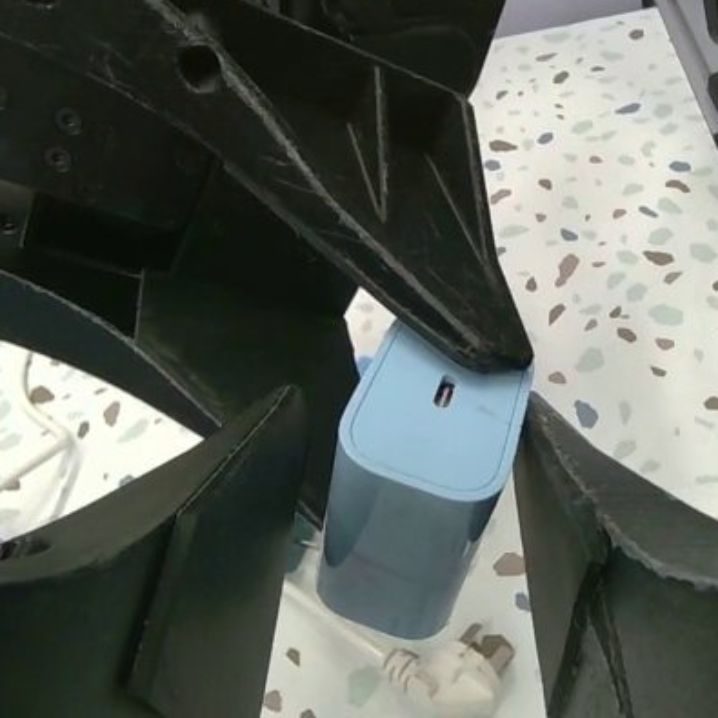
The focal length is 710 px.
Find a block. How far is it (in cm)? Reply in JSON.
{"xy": [406, 502], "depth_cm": 10.9}
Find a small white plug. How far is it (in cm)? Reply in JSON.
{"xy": [448, 678], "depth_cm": 29.3}
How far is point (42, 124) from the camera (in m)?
0.153
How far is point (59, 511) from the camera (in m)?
0.432
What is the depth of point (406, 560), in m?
0.116
